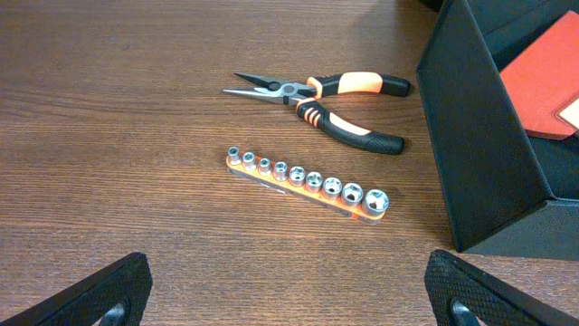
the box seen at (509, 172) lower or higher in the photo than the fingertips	higher
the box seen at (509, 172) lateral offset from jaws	right 0.107 m
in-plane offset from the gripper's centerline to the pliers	left 0.010 m, up 0.015 m
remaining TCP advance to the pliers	0.194 m
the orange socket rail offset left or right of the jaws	left 0.005 m
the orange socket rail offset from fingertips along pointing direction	0.115 m
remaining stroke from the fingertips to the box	0.054 m
